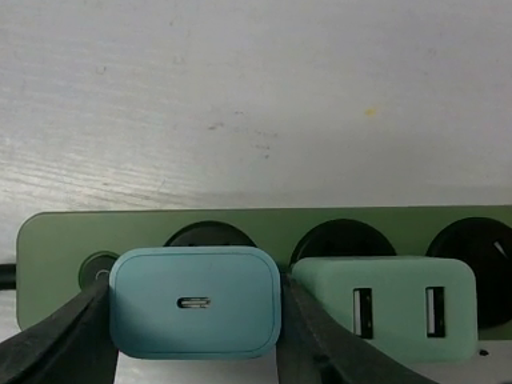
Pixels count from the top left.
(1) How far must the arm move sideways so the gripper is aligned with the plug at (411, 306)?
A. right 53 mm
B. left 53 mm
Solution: A. right 53 mm
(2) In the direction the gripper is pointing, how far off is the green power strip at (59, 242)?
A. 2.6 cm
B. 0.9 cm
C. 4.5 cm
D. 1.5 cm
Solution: A. 2.6 cm
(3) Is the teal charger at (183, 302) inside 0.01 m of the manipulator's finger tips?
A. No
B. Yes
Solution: A. No
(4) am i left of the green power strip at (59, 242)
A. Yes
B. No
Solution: B. No
